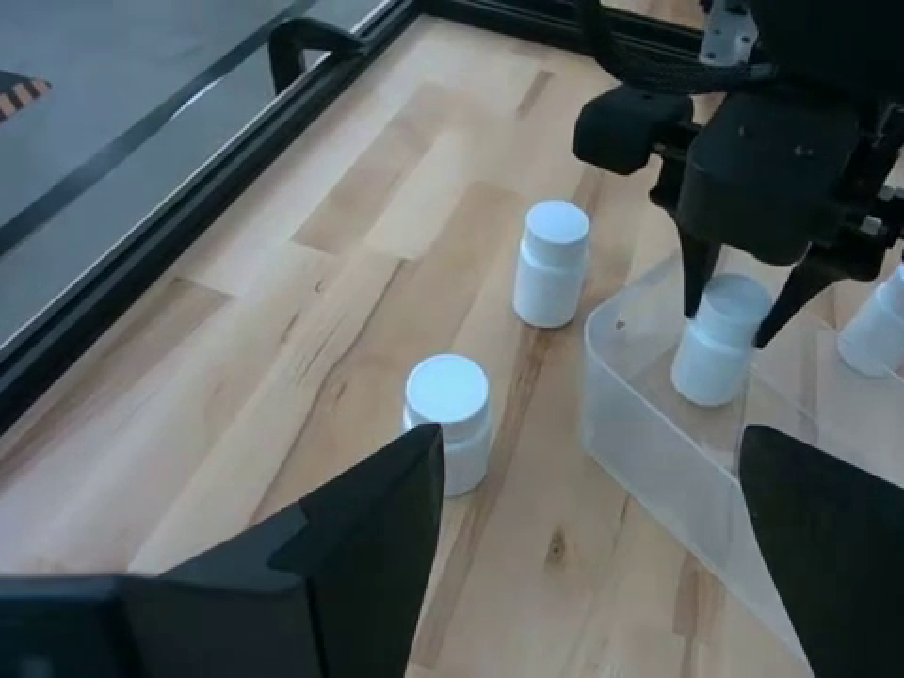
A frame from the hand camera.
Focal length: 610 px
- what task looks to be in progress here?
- A robot arm seems to be moving white bottles into or out of a clear bin.
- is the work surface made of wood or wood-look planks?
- Yes, light wood planks.
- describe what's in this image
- A wrist camera view of a light wood table with several white capped bottles, a clear plastic bin, and black robot grippers, one of them holding a bottle.
- Are the gripper fingertips closer than 20 centimeters to the white pill bottle at (718, 343)? (Y/N)
- N
